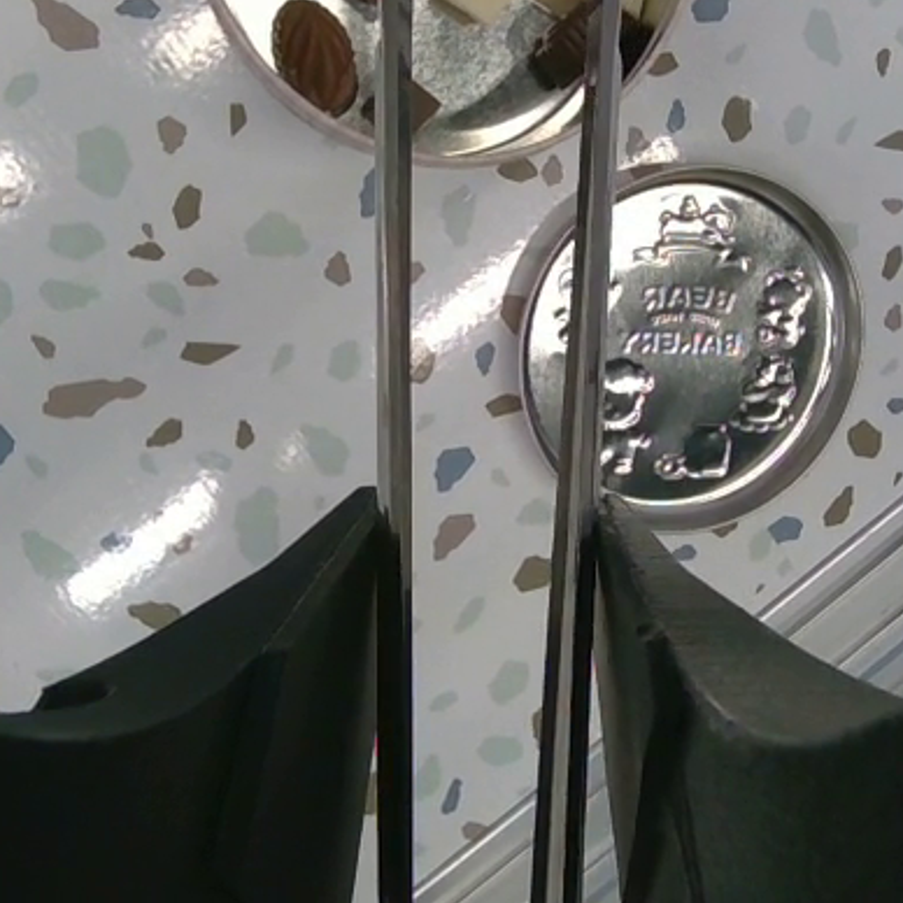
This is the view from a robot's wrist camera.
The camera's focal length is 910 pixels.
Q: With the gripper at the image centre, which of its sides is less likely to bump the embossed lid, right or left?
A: Left
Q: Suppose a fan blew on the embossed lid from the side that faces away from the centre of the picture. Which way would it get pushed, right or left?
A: Left
